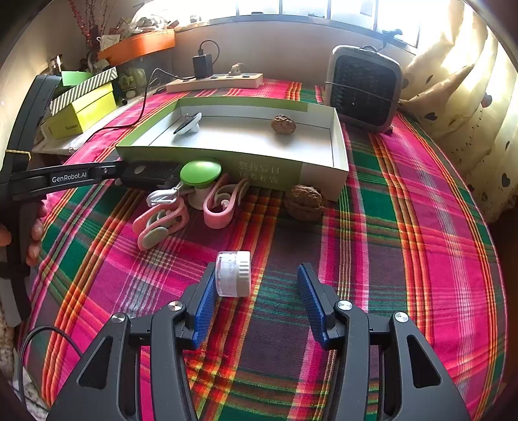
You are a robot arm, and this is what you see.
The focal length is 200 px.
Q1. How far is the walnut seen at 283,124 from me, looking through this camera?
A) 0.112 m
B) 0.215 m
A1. B

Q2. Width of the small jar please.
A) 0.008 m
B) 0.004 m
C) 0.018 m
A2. C

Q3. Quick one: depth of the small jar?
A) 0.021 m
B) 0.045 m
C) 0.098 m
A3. C

